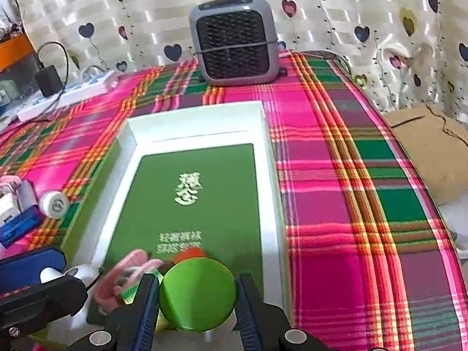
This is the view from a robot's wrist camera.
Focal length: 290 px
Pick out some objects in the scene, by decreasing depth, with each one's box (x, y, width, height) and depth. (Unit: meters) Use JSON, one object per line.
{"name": "white power strip", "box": [17, 70, 103, 52], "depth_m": 0.551}
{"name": "black power adapter", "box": [35, 65, 29, 33], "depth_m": 0.530}
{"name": "white tape roll", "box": [39, 191, 31, 29], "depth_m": 0.257}
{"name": "pink hair tie", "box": [113, 258, 51, 38], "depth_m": 0.176}
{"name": "pink hair tie", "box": [94, 249, 54, 65], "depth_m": 0.173}

